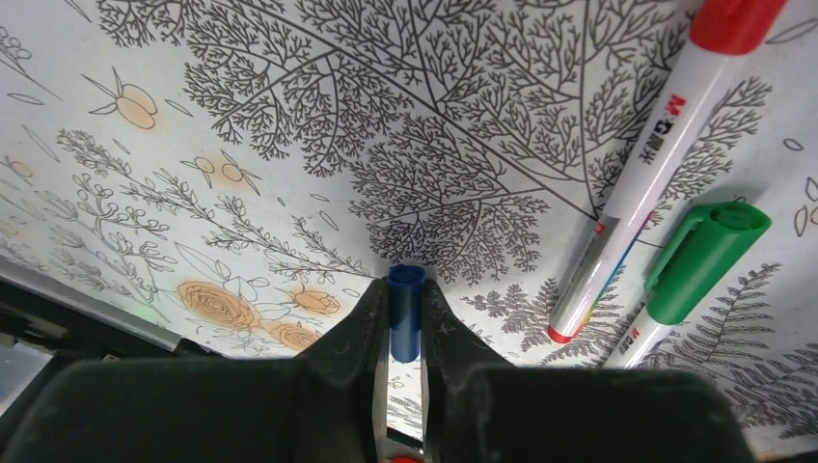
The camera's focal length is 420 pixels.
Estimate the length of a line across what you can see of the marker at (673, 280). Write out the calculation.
Actual size ≈ 1.5 cm
Endpoints: (656, 264), (698, 302)
Size in the image = sqrt((698 - 656)^2 + (302 - 264)^2) = 57 px
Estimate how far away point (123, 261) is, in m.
0.183
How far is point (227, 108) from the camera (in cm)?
11.1
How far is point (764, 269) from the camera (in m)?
0.113
